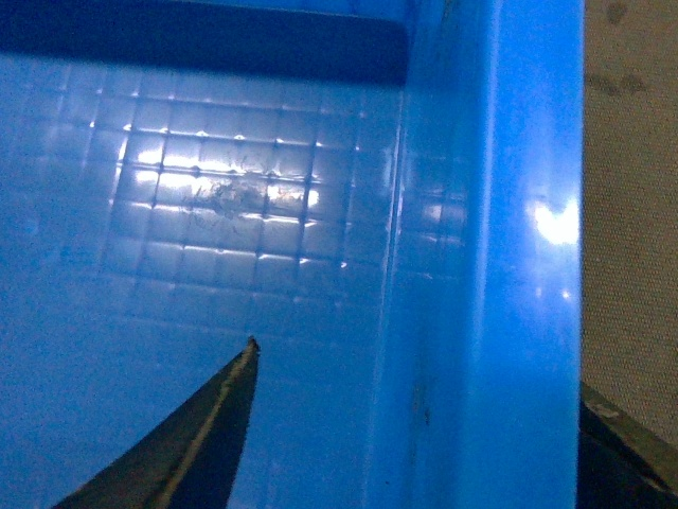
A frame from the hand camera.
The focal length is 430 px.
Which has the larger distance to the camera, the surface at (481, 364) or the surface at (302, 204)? The surface at (302, 204).
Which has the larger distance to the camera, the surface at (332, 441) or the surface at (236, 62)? The surface at (236, 62).
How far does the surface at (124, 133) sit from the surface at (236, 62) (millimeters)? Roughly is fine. 74mm.
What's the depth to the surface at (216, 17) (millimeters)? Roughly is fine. 246mm.
